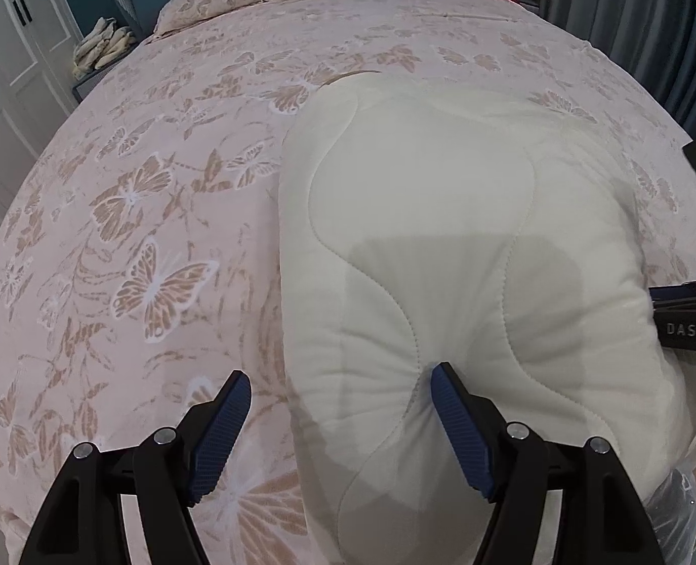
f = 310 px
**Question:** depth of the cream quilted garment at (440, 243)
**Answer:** 14.0 centimeters

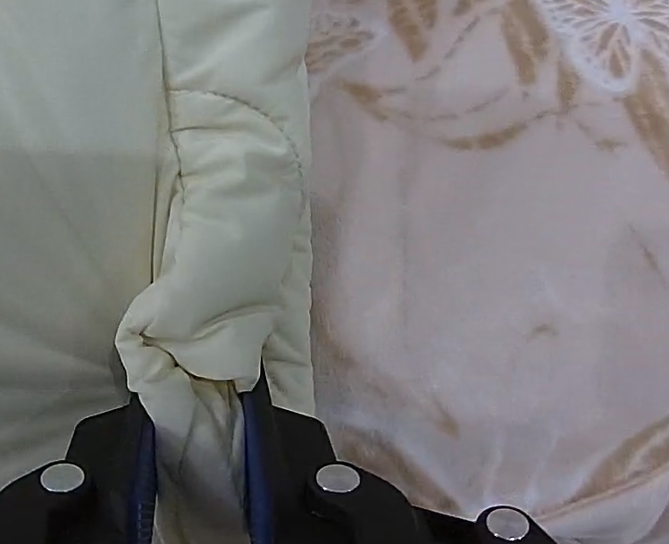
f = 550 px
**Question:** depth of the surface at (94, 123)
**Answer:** 10.0 centimeters

